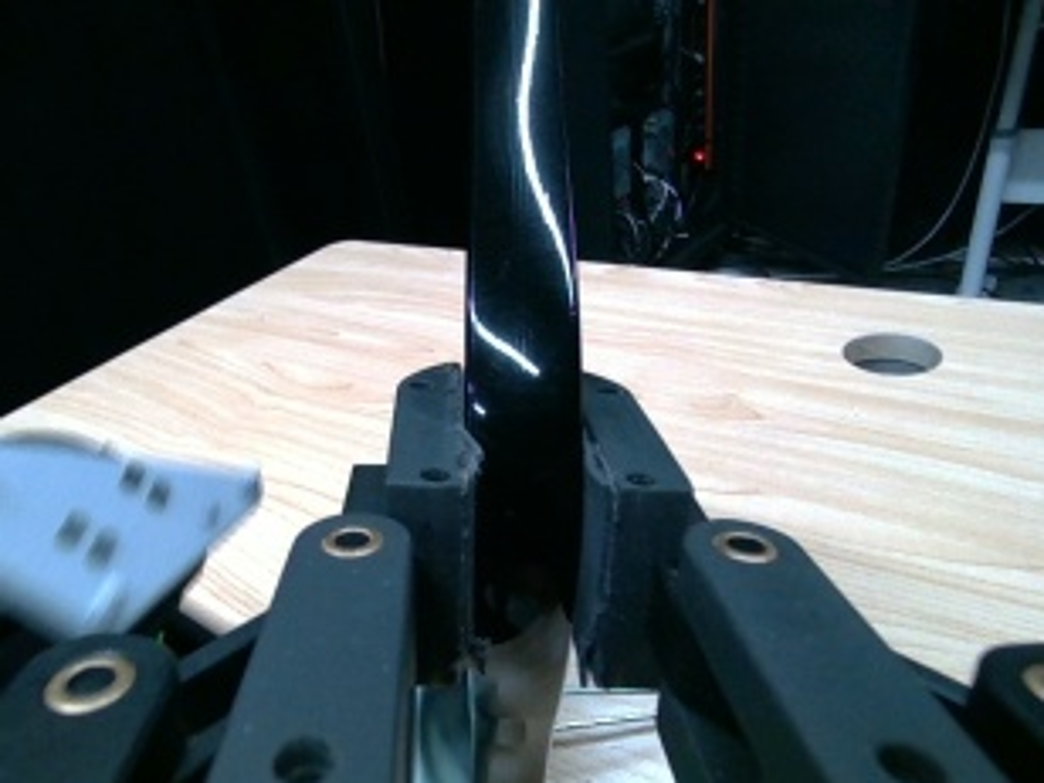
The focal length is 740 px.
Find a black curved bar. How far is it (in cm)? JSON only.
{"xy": [523, 340], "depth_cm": 9.0}
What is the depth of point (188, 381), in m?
0.56
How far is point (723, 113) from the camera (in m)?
2.00
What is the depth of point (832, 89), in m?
1.58
